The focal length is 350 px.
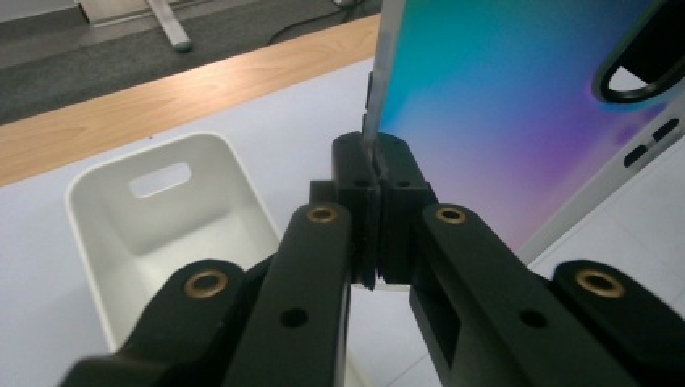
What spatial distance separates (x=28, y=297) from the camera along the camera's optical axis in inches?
9.94

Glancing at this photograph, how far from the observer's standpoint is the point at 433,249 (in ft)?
0.237

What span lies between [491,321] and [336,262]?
2.8 cm

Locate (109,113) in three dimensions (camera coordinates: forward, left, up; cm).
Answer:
(37.3, 25.1, 8.6)

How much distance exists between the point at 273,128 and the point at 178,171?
10.2 cm

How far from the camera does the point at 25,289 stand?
25.5cm

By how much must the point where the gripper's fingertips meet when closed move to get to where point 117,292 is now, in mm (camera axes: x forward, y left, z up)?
(95, 136, -62)

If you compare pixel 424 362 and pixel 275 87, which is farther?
pixel 275 87

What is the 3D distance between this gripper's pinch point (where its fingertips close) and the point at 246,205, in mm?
183

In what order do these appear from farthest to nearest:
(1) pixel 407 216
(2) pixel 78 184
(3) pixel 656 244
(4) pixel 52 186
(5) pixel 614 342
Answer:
(3) pixel 656 244, (4) pixel 52 186, (2) pixel 78 184, (1) pixel 407 216, (5) pixel 614 342

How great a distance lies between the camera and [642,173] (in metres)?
0.391

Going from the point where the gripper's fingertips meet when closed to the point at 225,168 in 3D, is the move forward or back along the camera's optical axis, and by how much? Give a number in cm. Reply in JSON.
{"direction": "forward", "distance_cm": 14.7}

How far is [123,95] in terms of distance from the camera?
1.271ft

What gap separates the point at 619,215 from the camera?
1.171 ft

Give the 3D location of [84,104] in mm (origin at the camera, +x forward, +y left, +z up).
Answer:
(375, 278, 97)

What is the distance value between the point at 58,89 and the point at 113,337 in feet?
4.526

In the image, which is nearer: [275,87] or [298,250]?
[298,250]

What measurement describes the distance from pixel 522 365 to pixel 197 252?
0.277 metres

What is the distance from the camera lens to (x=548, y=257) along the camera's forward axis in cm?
32.2

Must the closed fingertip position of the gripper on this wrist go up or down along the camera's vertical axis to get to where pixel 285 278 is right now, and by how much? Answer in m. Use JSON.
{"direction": "down", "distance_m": 0.020}

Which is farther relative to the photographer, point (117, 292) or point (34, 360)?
point (34, 360)

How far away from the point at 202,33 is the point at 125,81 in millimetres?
382

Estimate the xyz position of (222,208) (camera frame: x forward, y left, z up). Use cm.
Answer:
(29.6, 10.2, -1.3)

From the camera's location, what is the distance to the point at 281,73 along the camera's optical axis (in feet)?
1.435

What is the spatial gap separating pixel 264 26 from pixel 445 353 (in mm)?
1653

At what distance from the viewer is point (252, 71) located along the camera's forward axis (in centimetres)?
43.2

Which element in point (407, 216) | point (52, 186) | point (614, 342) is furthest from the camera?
point (52, 186)
